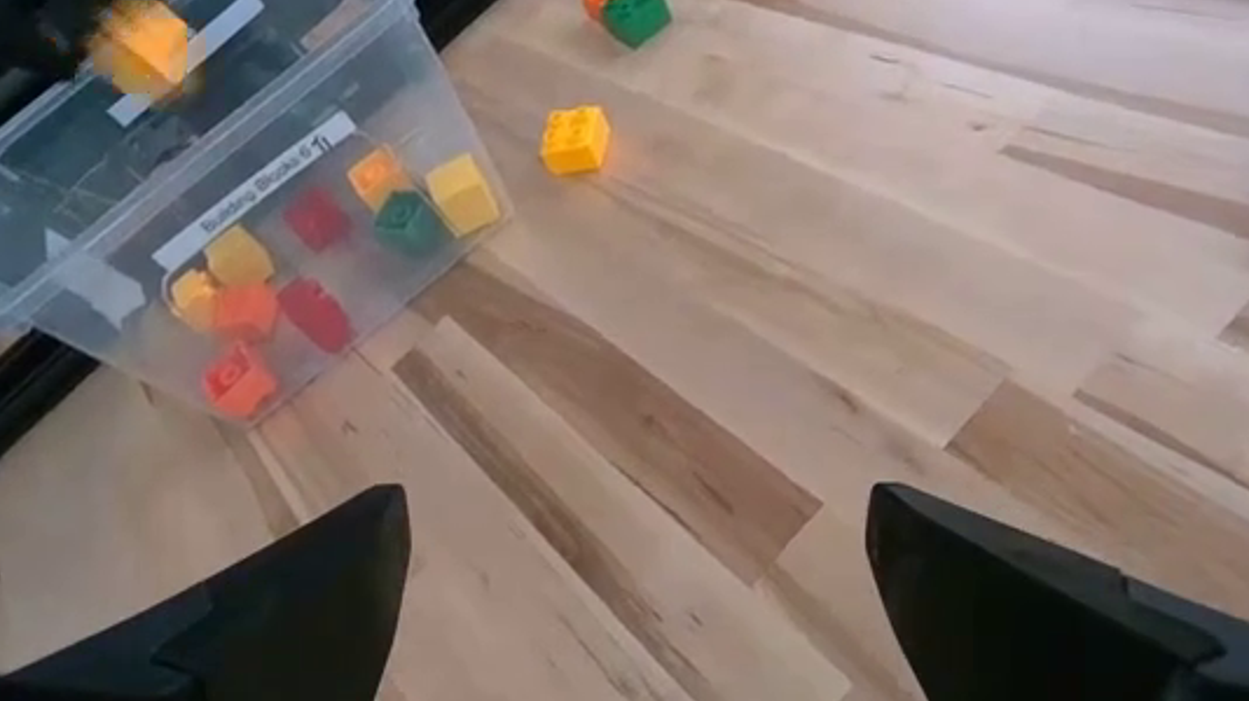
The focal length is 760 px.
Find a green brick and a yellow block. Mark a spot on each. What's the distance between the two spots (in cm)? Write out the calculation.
Green brick: at (637, 12), depth ≈ 47.5 cm
Yellow block: at (242, 265), depth ≈ 36.5 cm
Difference across the image ≈ 26.6 cm
Depth difference = 47.5 − 36.5 = 11.0 cm
Total distance = √(difference across the image² + depth difference²) = √(26.6² + 11.0²) = 28.8 cm
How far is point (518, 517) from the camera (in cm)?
34.4
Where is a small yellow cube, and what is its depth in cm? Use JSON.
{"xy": [459, 188], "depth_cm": 40.8}
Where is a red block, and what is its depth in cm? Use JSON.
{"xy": [314, 311], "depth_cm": 41.0}
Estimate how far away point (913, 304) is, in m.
0.32
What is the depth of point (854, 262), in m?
0.34
